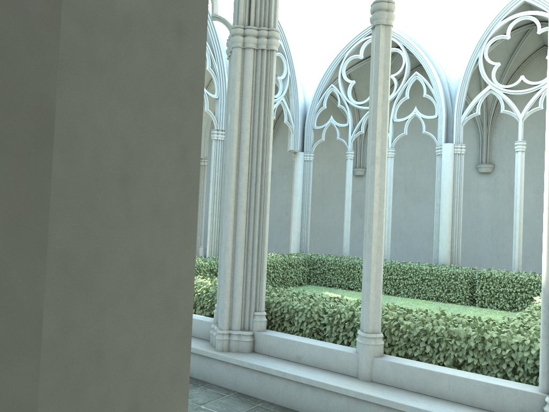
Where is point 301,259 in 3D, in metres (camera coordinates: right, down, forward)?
(0.73, 1.48, 13.08)

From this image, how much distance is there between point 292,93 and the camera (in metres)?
14.5

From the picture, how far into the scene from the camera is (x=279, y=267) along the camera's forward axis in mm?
12232

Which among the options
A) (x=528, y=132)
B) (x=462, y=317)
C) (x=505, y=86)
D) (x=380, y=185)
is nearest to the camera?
(x=380, y=185)

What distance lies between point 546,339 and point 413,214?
13890 mm

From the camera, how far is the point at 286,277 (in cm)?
1289

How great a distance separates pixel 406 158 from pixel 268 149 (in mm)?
13116

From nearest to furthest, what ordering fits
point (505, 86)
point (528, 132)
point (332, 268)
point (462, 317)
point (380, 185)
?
point (380, 185), point (462, 317), point (505, 86), point (332, 268), point (528, 132)

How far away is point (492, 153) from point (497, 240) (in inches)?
114

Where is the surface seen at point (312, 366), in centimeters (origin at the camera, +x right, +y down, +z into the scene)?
(40, 166, 492)

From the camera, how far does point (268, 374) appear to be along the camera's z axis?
16.0 ft

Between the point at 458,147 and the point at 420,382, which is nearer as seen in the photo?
the point at 420,382

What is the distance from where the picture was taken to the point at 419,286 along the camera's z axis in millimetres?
11745

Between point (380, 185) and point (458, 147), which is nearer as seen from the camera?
point (380, 185)

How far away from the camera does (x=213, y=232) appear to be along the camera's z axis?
11.8m

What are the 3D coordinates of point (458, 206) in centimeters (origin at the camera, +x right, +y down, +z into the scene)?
(476, 2, 1232)

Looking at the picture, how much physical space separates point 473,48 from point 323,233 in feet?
30.8

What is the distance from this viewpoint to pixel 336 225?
19.1 m

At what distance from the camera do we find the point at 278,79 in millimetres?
13976

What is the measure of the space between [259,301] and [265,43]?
117 inches

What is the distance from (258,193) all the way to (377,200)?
1437 mm

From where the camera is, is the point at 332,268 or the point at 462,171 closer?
the point at 462,171

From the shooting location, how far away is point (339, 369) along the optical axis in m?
4.73
